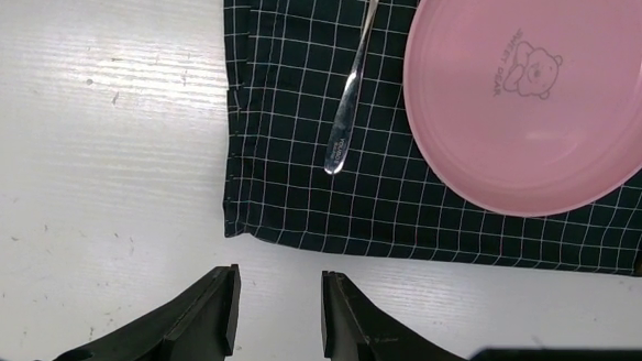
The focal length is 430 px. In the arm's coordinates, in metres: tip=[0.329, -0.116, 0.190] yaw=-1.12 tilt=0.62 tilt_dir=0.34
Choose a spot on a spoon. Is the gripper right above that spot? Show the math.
Spoon: at (346, 116)
Spot straight below the gripper: (268, 192)
Gap right in the picture ≈ 0.055 m
Gap up in the picture ≈ 0.053 m
Picture right, in the arm's axes = (cos(yaw), sin(yaw)) = (cos(-1.12), sin(-1.12)) = (0.436, -0.900)
Picture up, in the arm's axes = (-sin(yaw), cos(yaw)) = (0.900, 0.436)
Move = gap right × picture right + gap up × picture up = 0.055 × (0.436, -0.900) + 0.053 × (0.900, 0.436) = (0.072, -0.026) m
New position = tip + move = (0.329, -0.116) + (0.072, -0.026) = (0.401, -0.142) m
Length of the move = √(0.072² + (-0.026)²) = 0.077 m
Lined up (within 0.02 m)? 0.077 ≥ 0.02, so no
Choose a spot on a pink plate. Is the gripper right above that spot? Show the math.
Pink plate: at (526, 58)
Spot straight below the gripper: (268, 192)
Gap right in the picture ≈ 0.178 m
Gap up in the picture ≈ 0.093 m
Picture right, in the arm's axes = (cos(yaw), sin(yaw)) = (cos(-1.12), sin(-1.12)) = (0.436, -0.900)
Picture up, in the arm's axes = (-sin(yaw), cos(yaw)) = (0.900, 0.436)
Move = gap right × picture right + gap up × picture up = 0.178 × (0.436, -0.900) + 0.093 × (0.900, 0.436) = (0.161, -0.120) m
New position = tip + move = (0.329, -0.116) + (0.161, -0.120) = (0.490, -0.236) m
Length of the move = √(0.161² + (-0.120)²) = 0.201 m
Lined up (within 0.02 m)? 0.201 ≥ 0.02, so no
